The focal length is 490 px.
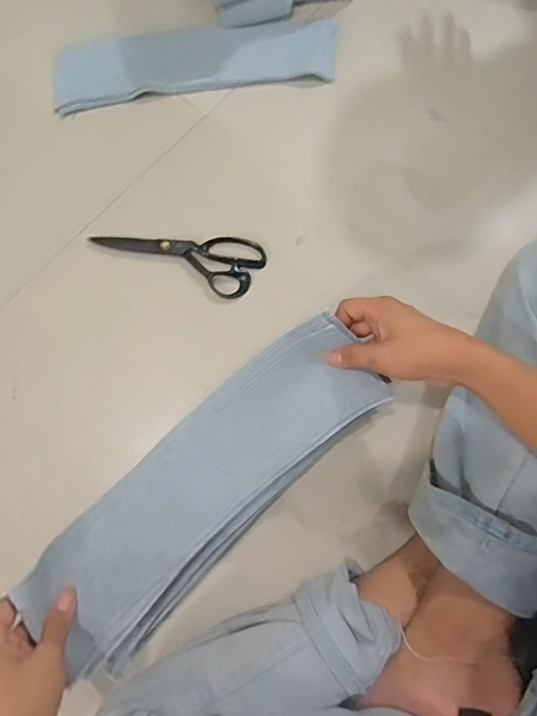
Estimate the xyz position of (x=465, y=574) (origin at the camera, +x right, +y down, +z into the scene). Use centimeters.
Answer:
(17.3, 19.0, 42.7)

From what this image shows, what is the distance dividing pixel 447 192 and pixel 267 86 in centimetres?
29.5

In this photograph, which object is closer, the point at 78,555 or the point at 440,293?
the point at 78,555

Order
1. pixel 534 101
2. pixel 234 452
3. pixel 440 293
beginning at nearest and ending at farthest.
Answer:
pixel 234 452
pixel 440 293
pixel 534 101

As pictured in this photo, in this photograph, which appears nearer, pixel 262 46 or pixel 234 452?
pixel 234 452

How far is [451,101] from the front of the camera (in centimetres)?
67.6

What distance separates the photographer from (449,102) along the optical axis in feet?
2.220

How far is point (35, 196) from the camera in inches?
27.23

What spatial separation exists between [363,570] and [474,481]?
16.2 cm

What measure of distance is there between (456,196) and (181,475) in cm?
49.2

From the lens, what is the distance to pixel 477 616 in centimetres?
43.1

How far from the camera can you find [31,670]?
0.366m

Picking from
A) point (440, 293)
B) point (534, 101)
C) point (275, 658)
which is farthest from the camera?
point (534, 101)

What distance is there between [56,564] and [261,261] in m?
0.407

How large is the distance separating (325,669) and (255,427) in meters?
0.222

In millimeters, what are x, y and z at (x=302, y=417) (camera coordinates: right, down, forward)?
(34, 61, 493)

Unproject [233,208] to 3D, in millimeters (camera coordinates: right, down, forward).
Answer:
(-46, -197, 642)

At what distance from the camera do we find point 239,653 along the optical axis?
430 millimetres

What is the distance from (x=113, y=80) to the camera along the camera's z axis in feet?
2.257

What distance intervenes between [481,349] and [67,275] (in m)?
0.490

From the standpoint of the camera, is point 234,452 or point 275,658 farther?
point 234,452

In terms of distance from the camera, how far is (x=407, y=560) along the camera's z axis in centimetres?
49.9

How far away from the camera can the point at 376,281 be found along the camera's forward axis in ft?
2.035
